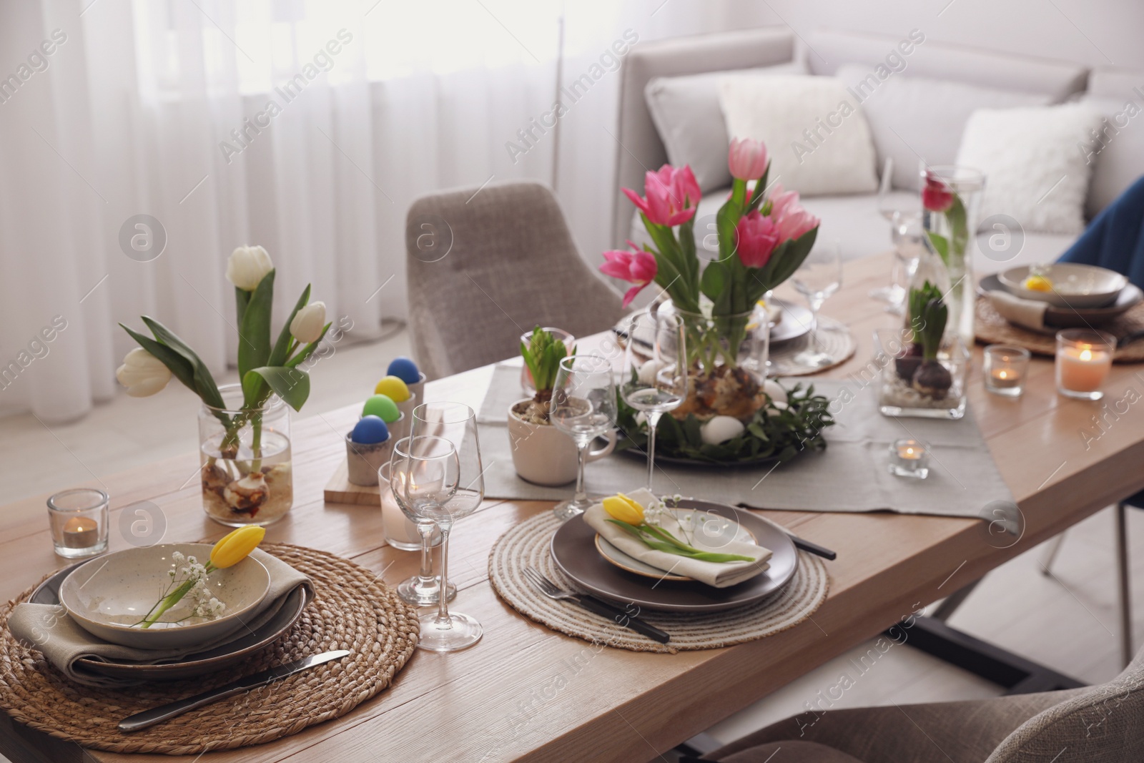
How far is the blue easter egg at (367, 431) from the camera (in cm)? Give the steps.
Opposite edges: (350, 436), (389, 435)
True span ~ 4.7 cm
Apparent span = sqrt((389 - 350)**2 + (436 - 435)**2) = 39 px
Focal length ~ 1100 px
Distance = focal length * true span / apparent span = 1100 * 4.7 / 39 = 132.6 cm
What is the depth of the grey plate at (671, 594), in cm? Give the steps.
Opposite edges: (551, 555), (798, 555)
True span ~ 25.0 cm
Apparent span = 798 - 551 = 247 px
Distance = focal length * true span / apparent span = 1100 * 25.0 / 247 = 111.3 cm
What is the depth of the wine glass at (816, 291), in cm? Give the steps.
Opposite edges: (817, 245), (816, 367)
True span ~ 21.2 cm
Apparent span = sqrt((817 - 816)**2 + (367 - 245)**2) = 122 px
Distance = focal length * true span / apparent span = 1100 * 21.2 / 122 = 191.1 cm
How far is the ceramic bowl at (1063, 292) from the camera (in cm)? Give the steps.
Opposite edges: (997, 275), (1123, 288)
True span ~ 23.5 cm
Apparent span = sqrt((1123 - 997)**2 + (288 - 275)**2) = 127 px
Distance = focal length * true span / apparent span = 1100 * 23.5 / 127 = 203.5 cm
